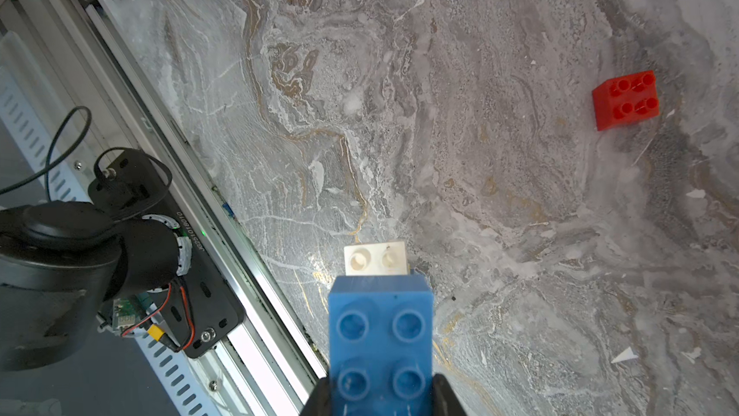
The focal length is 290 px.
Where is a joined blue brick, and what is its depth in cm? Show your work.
Pixel: (381, 310)
Endpoints: (331, 382), (430, 382)
Size in pixels = 430 - 331 = 99 px
Physical size ~ 2.9 cm
Distance from the camera = focal length * physical size / size in pixels = 290 * 2.9 / 99 = 8.5 cm
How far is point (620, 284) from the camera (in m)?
0.238
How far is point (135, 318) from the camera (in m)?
0.286
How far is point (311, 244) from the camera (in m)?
0.272
